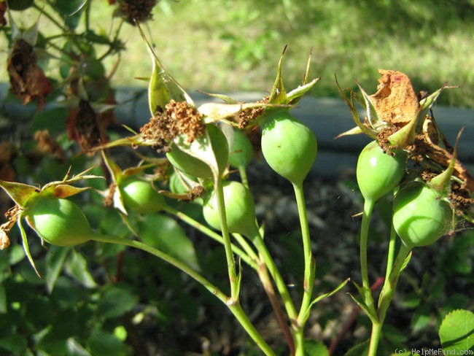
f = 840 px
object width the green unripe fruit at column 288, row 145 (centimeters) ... 1.1
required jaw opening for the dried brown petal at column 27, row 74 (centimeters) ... 0.9
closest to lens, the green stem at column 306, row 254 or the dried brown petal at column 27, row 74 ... green stem
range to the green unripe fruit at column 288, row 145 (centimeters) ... 16.5
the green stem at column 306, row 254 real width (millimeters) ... 2
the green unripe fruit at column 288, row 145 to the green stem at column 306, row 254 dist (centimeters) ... 2.3
